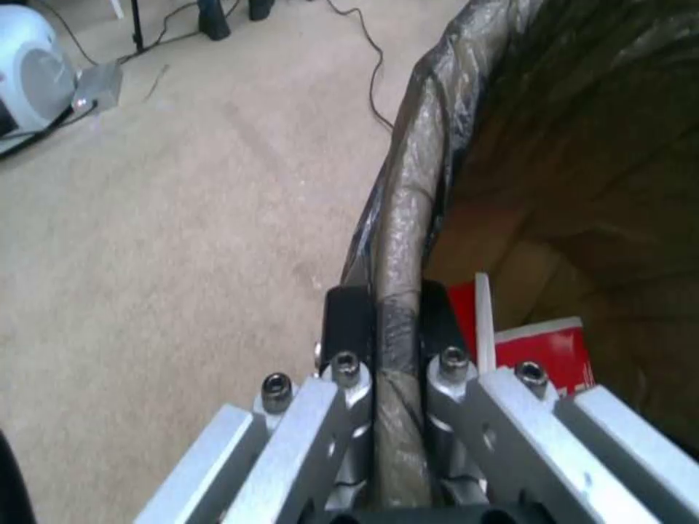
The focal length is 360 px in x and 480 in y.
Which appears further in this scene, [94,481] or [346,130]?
[346,130]

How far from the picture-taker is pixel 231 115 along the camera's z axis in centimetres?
111.1

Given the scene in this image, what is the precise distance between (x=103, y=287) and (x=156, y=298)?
137mm

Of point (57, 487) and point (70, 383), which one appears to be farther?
point (70, 383)

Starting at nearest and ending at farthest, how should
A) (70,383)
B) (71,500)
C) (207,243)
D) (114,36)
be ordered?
(71,500), (70,383), (207,243), (114,36)

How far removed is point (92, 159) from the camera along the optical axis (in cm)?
104.1

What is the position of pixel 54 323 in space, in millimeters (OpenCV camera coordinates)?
(-598, 90, 719)

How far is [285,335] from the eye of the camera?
0.653 metres

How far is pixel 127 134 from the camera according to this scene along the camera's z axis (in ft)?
3.622

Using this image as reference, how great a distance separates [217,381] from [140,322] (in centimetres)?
21.5

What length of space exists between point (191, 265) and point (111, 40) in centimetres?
129.8

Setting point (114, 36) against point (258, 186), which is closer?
point (258, 186)

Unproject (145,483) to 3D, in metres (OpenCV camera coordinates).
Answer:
(-0.305, 0.247, 0.533)

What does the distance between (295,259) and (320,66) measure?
27.69 inches

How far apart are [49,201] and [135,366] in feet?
1.882

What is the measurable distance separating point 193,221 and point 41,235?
0.388 meters

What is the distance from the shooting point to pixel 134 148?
105.2 centimetres

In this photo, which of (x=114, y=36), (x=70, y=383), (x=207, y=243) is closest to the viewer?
(x=70, y=383)

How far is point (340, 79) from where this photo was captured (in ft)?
3.843

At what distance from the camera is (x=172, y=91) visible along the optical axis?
124.3cm

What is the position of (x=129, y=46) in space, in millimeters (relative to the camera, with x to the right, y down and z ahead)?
(-935, -702, 1512)

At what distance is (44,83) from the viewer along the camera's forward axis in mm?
1113

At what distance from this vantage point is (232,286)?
72.9cm
